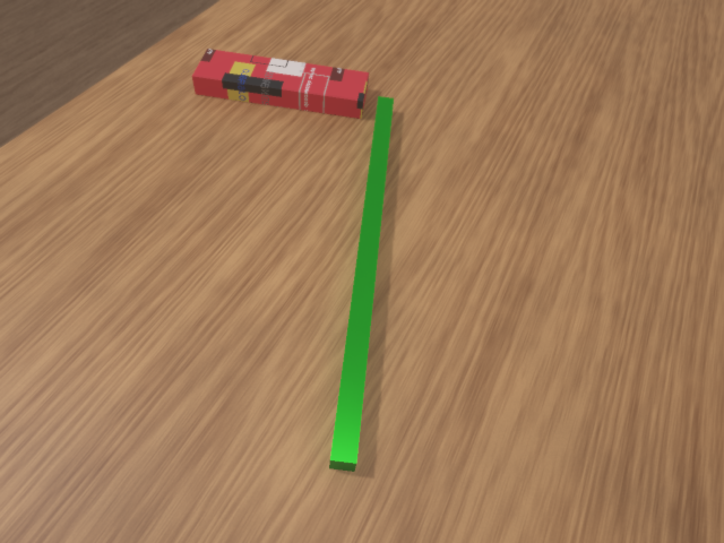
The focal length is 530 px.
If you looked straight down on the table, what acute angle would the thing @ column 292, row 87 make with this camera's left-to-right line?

approximately 7°

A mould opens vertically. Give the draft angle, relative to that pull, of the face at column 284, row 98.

approximately 0°

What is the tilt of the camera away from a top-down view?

approximately 37°

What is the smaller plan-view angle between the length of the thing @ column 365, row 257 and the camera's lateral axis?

approximately 84°

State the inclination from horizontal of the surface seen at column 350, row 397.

approximately 0°

